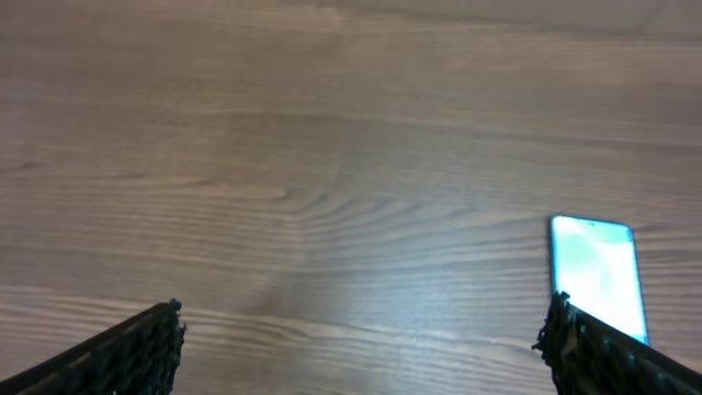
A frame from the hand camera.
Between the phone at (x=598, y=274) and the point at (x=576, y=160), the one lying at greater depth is the point at (x=576, y=160).
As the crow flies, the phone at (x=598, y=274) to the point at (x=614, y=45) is 29.8 centimetres.
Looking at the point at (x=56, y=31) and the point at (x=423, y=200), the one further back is the point at (x=56, y=31).
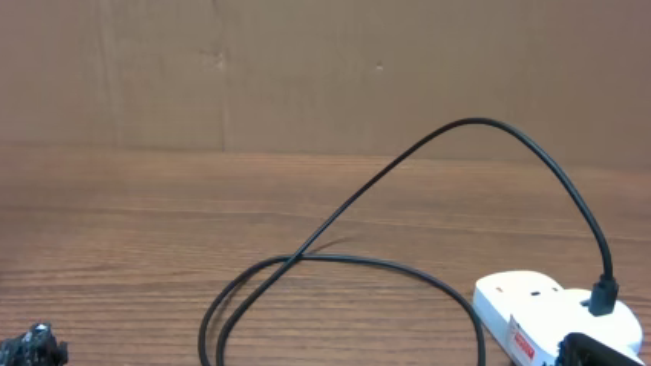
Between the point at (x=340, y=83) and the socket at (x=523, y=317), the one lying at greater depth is the point at (x=340, y=83).
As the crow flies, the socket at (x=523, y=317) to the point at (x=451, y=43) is 36.6 centimetres.
